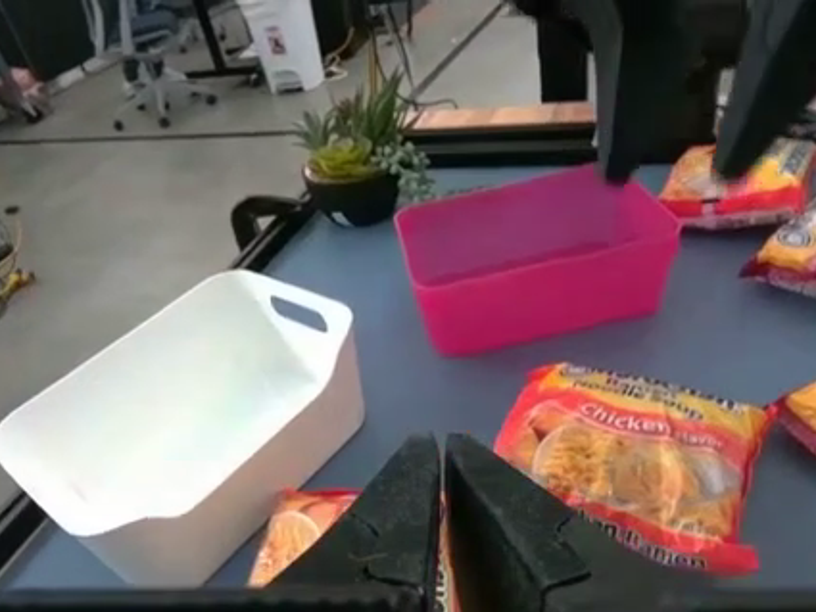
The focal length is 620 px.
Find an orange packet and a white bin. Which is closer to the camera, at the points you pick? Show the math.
Orange packet: pixel (308, 511), depth ≈ 32.8 cm
White bin: pixel (196, 421), depth ≈ 44.1 cm
Comparison: 32.8 < 44.1
Closer: orange packet
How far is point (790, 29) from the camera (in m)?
0.17
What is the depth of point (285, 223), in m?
0.64
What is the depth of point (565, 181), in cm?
49.5
